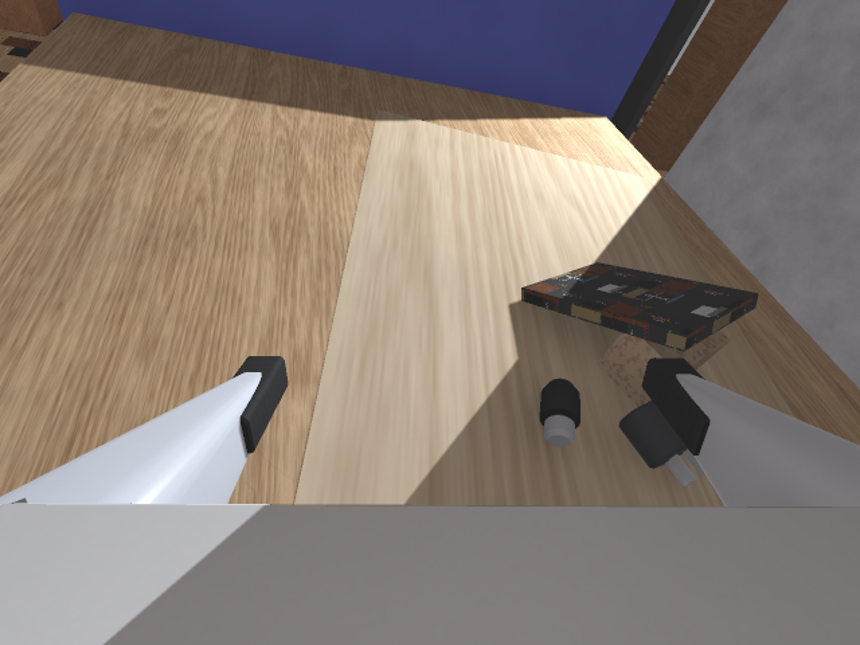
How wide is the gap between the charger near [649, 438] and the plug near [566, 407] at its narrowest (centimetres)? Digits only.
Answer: 2.9
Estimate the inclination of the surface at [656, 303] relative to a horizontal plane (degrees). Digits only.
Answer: 31
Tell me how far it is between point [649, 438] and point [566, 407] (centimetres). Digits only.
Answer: 5.4
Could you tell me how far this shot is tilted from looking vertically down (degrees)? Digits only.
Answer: 44
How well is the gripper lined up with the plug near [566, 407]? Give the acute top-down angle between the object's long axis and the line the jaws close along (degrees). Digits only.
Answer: 77
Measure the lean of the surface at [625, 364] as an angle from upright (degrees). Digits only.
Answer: 0
